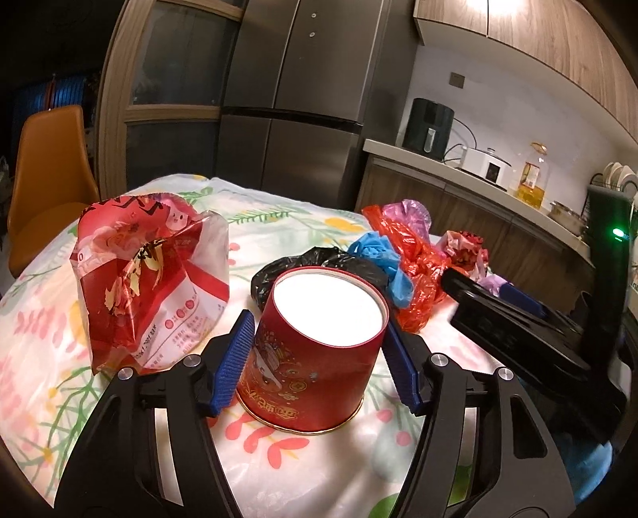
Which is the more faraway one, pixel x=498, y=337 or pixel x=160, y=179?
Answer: Pixel x=160, y=179, it's more distant.
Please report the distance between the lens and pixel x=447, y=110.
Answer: Roughly 92.1 centimeters.
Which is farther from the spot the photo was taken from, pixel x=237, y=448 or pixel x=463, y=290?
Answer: My answer is pixel x=463, y=290.
